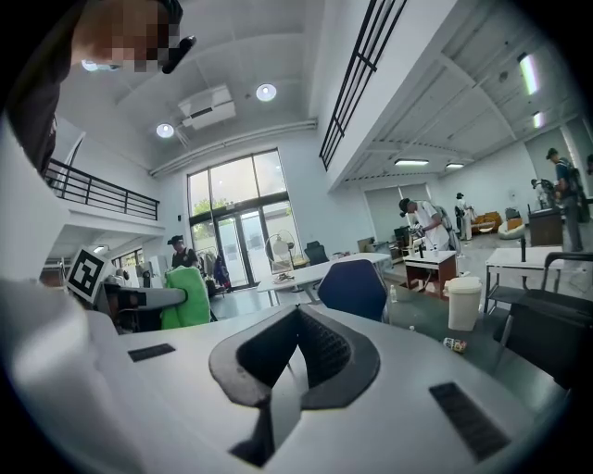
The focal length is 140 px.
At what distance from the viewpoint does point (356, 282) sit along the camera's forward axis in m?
0.819

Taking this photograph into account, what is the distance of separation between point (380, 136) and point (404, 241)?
3.008 m

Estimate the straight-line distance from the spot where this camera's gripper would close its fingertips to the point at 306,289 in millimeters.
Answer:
1242

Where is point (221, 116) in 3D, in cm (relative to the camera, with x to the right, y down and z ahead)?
(-211.2, -336.7, 290.2)

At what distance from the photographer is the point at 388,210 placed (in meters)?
4.083

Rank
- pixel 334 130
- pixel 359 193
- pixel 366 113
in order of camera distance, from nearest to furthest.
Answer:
pixel 366 113 → pixel 334 130 → pixel 359 193

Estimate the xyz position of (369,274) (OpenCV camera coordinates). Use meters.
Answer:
(0.431, 0.227, 0.783)

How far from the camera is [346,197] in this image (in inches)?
160.02

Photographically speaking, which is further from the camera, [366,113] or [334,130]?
[334,130]

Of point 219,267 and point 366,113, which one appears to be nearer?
point 366,113

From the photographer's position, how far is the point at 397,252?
3735mm

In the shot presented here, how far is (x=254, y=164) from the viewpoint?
4.302m

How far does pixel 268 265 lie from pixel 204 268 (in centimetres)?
186.0

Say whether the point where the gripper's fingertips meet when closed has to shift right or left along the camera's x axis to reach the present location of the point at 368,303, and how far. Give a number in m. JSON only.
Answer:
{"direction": "right", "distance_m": 0.433}

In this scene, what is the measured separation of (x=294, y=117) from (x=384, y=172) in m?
3.308

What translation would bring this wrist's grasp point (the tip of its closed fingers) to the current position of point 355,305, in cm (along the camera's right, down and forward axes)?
(37.0, 37.8, 69.6)

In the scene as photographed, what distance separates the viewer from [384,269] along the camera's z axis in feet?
11.200

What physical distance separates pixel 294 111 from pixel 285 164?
1937 millimetres

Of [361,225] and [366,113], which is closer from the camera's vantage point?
[366,113]

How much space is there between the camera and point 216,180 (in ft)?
13.934

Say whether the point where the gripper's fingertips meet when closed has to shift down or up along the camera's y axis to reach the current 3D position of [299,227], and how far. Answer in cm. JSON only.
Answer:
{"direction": "up", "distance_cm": 33.0}

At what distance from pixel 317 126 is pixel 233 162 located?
120.65 inches

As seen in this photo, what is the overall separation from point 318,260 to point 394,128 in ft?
10.243

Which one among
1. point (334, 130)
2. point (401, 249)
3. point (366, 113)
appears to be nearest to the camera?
point (366, 113)

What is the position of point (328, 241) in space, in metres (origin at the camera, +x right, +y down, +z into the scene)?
(0.870, 0.119, 3.946)

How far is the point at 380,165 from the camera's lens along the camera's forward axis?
10.641ft

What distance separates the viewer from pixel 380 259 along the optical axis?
104.4cm
